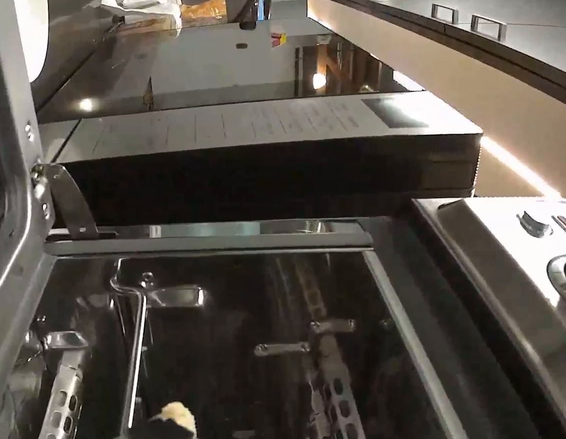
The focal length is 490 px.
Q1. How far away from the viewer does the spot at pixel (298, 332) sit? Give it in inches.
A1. Roughly 9.8 inches.

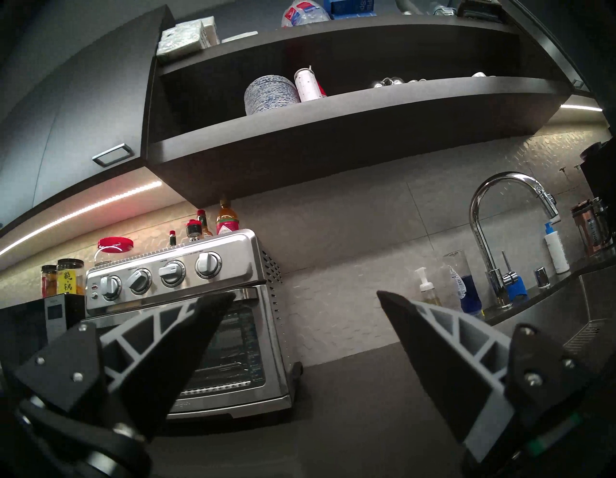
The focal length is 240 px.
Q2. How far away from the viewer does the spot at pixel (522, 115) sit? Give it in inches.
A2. Roughly 28.8 inches.

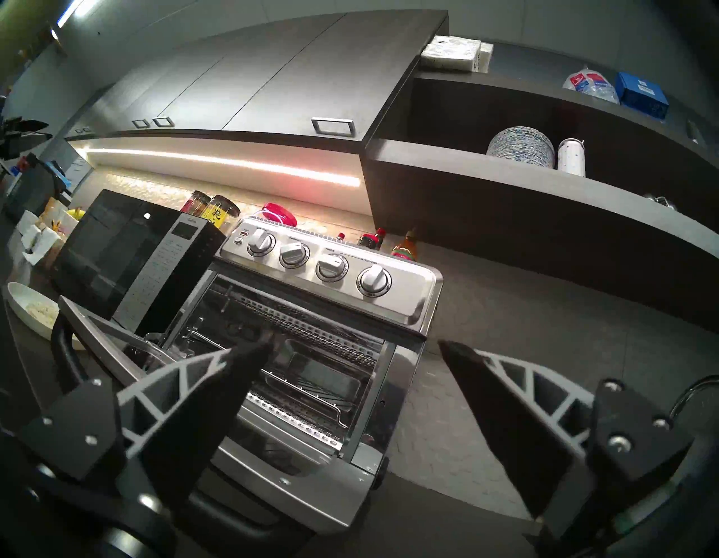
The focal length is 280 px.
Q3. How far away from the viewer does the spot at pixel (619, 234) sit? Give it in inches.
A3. Roughly 19.0 inches.

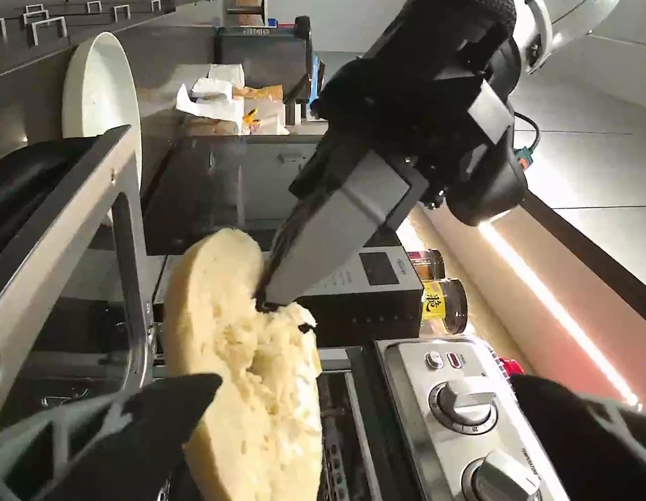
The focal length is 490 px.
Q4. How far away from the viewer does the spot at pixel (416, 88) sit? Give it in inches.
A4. Roughly 7.4 inches.

